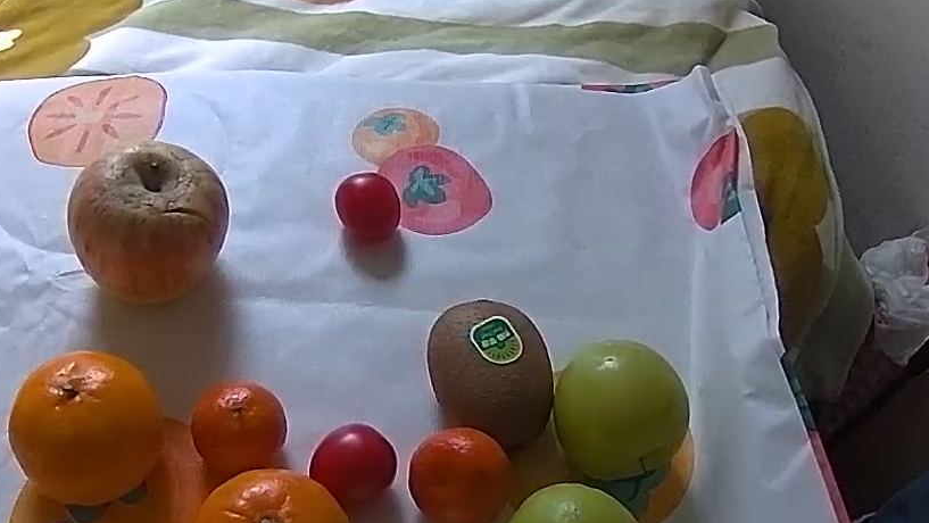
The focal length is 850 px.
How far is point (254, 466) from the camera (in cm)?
32.4
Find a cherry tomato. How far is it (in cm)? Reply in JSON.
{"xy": [356, 462], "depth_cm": 31.4}
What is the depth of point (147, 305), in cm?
38.2
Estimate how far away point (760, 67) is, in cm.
73.6
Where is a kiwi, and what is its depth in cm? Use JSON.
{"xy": [489, 355], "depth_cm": 32.7}
